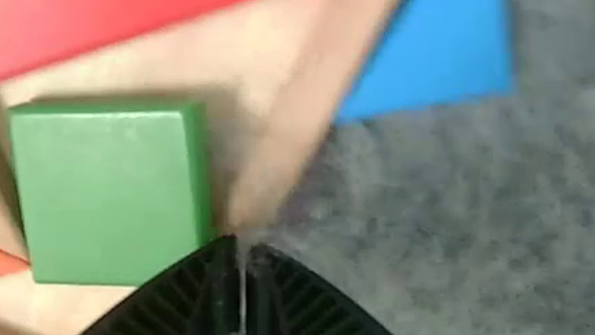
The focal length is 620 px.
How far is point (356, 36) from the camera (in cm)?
11.1
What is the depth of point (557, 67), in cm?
12.5
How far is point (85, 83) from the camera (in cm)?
12.0
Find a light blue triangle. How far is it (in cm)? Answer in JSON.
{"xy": [445, 26], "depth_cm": 11.2}
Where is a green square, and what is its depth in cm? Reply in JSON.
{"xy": [113, 192], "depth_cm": 11.7}
